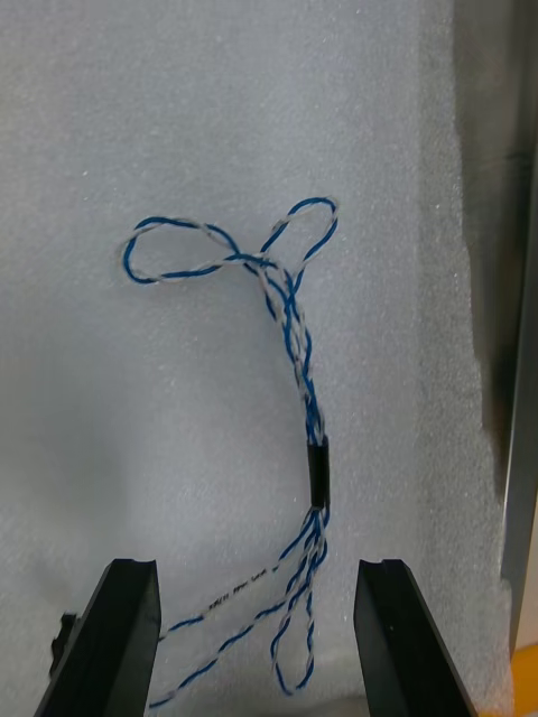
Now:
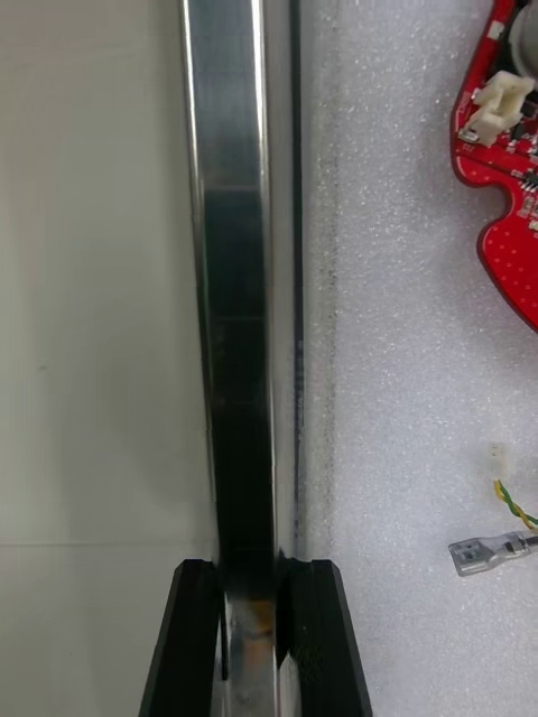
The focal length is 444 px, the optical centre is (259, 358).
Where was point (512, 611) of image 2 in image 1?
out of view
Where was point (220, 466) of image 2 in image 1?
moved
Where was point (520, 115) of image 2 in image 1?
out of view
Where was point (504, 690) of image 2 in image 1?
out of view
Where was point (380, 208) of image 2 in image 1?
out of view
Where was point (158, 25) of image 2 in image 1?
out of view
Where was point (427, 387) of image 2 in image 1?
out of view
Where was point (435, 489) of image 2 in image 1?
out of view
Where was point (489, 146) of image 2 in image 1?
out of view
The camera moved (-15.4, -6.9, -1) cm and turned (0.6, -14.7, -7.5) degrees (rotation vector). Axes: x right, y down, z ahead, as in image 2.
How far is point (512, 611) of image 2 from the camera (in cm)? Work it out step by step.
In image 1: out of view, so can't triangulate
Estimated depth ≈ 11.9 cm
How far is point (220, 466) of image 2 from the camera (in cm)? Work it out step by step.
In image 1: it moved, so can't triangulate
Estimated depth ≈ 7.8 cm
